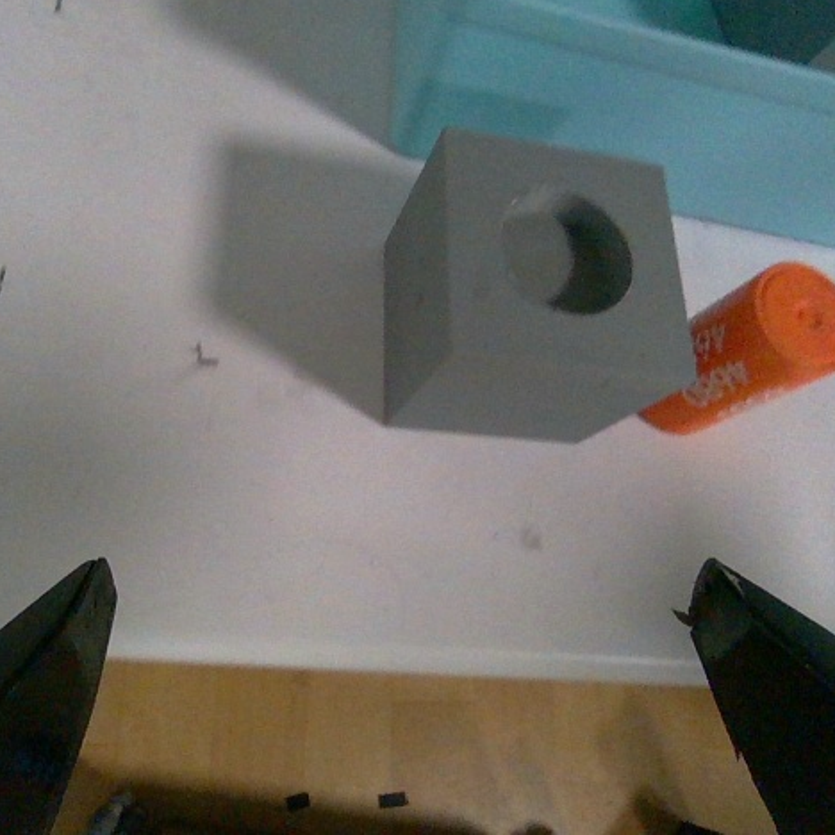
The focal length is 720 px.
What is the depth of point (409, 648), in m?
0.271
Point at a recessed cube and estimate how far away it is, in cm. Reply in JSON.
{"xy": [530, 293], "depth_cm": 25.5}
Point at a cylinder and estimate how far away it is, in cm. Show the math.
Position in the image: (753, 347)
Endpoints: (721, 301), (764, 400)
Size in pixels = sqrt((764 - 721)^2 + (400 - 301)^2) = 108 px
True size: about 4.2 cm
Depth = focal length * true size / size in pixels = 720 * 4.2 / 108 = 28.0 cm
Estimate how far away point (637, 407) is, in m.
0.267
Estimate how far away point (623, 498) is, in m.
0.309
